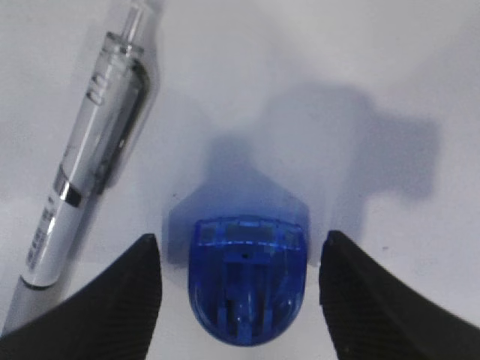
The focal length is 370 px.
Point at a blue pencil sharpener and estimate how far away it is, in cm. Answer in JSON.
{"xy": [247, 269], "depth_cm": 11.5}
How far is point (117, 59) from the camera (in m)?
0.10
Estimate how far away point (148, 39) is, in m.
0.11
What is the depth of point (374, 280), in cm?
8.7
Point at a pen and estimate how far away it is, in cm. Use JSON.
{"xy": [117, 91], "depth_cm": 10.6}
